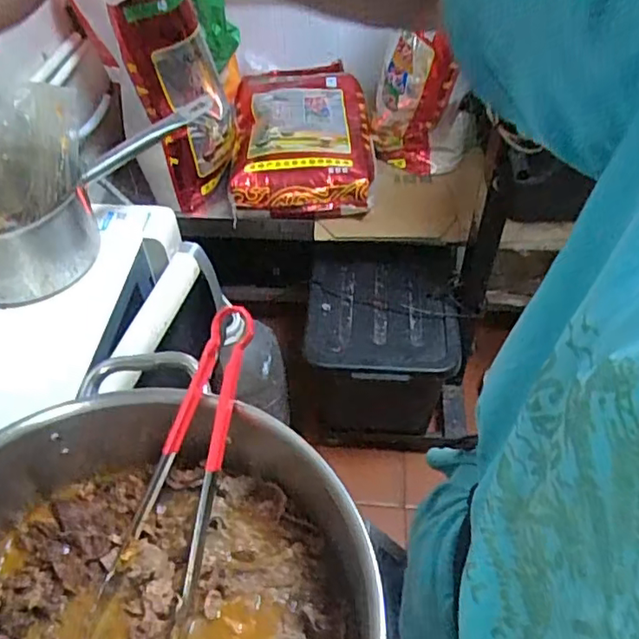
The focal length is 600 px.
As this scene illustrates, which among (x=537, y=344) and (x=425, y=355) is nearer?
(x=537, y=344)

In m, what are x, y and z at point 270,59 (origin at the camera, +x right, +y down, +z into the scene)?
(-0.152, -0.811, 1.871)

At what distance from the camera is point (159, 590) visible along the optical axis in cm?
49.1

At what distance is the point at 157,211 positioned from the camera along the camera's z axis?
2.949 feet

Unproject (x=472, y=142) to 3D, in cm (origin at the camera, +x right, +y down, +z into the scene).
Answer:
(40.7, -47.0, 160.3)

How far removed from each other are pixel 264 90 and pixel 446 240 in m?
0.756

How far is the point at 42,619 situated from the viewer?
48.4 centimetres

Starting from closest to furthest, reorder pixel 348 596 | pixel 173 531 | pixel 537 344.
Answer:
pixel 537 344 < pixel 348 596 < pixel 173 531

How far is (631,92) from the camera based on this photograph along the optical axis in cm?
30.4

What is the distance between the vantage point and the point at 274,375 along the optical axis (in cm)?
147.7

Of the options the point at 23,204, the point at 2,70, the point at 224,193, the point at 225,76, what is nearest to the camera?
the point at 23,204

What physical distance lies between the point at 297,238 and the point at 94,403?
1.179m

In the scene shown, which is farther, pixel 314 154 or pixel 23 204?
pixel 314 154

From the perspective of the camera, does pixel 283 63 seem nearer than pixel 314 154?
No

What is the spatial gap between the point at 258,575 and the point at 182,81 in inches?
47.91

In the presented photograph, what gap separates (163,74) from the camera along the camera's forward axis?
1357mm

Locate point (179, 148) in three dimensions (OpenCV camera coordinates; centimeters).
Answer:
(-35.3, -42.9, 149.8)

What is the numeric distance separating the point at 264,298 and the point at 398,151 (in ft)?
1.948

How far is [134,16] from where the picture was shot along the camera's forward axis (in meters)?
1.261

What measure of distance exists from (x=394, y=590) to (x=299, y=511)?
0.192m

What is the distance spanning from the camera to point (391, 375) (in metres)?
1.358

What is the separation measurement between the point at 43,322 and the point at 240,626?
20.90 inches

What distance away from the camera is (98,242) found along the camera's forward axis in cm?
85.0
